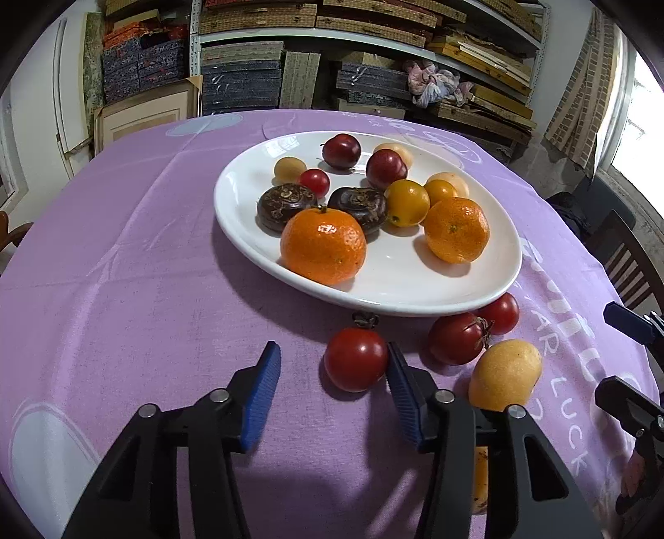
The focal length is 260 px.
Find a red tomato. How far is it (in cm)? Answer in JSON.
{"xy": [356, 359], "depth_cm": 10.5}
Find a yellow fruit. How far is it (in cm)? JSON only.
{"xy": [504, 375], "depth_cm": 9.1}
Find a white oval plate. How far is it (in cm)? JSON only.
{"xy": [436, 286], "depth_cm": 16.3}
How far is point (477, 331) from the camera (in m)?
0.116
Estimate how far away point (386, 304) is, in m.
0.112
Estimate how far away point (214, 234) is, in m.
0.182
